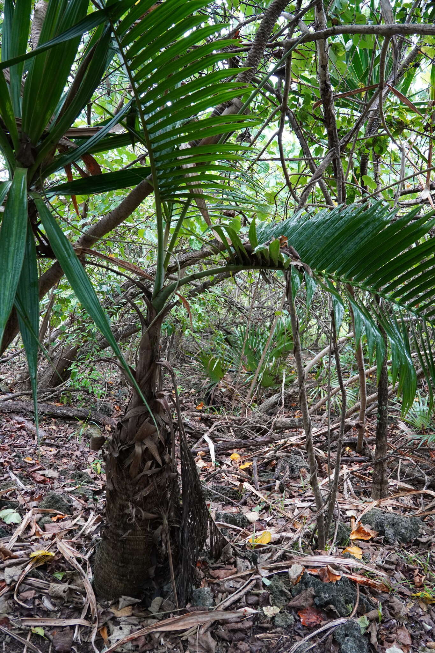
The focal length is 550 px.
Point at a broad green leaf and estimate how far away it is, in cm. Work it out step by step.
Location: (81, 283)
Edges: (32, 193), (151, 414)
Size in pixels = √((151 - 32)² + (414 - 193)²) = 251 px
Physical size ≈ 59.1 cm
Depth = focal length · physical size / size in pixels = 550 · 59.1 / 251 = 129.5 cm
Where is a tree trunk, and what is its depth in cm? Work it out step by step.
Location: (149, 494)
Edges: (149, 598), (152, 311)
Size in pixels = √((152 - 149)² + (598 - 311)²) = 287 px
Physical size ≈ 94.7 cm
Depth = focal length · physical size / size in pixels = 550 · 94.7 / 287 = 181.5 cm
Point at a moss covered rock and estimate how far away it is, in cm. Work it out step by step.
Location: (331, 594)
Edges: (297, 583), (371, 606)
Size in pixels = √((371 - 297)² + (606 - 583)²) = 77 px
Physical size ≈ 26.3 cm
Depth = focal length · physical size / size in pixels = 550 · 26.3 / 77 = 187.9 cm
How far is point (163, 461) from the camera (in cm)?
179.4
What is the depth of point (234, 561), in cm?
208.7
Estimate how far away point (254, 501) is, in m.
2.660
